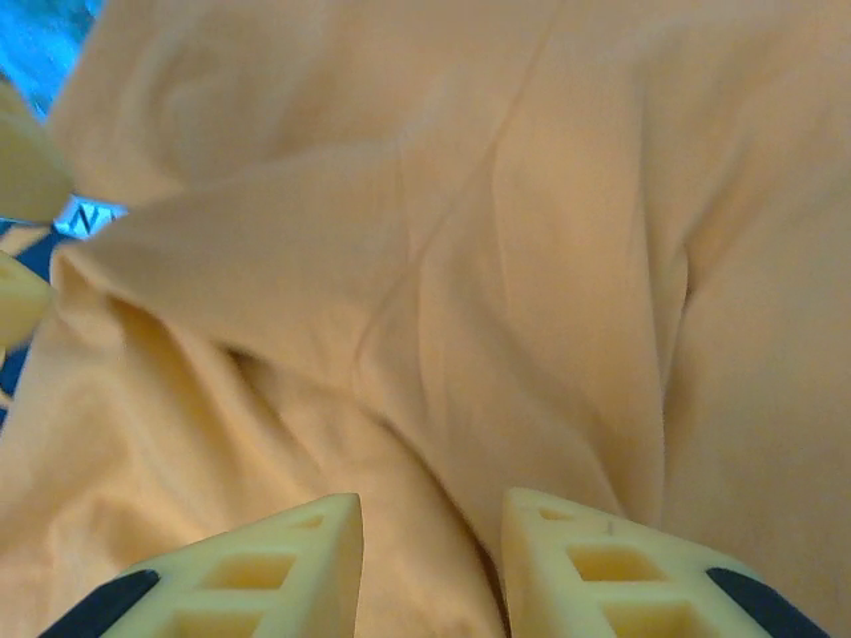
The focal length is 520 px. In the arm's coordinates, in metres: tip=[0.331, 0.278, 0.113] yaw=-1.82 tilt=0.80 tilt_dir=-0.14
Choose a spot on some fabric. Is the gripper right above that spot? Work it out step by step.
Fabric: at (444, 253)
Spot straight below the gripper: (458, 512)
Offset right in the picture ≈ -0.003 m
Offset up in the picture ≈ 0.098 m
Picture right, in the arm's axes = (cos(yaw), sin(yaw)) = (cos(-1.82), sin(-1.82)) = (-0.247, -0.969)
Picture up, in the arm's axes = (-sin(yaw), cos(yaw)) = (0.969, -0.247)
Move = offset right × picture right + offset up × picture up = -0.003 × (-0.247, -0.969) + 0.098 × (0.969, -0.247) = (0.096, -0.021) m
Goal = tip + move = (0.331, 0.278) + (0.096, -0.021) = (0.427, 0.257) m
Length of the move = √(0.096² + (-0.021)²) = 0.098 m
Lined up (within 0.02 m)? 0.098 ≥ 0.02, so no
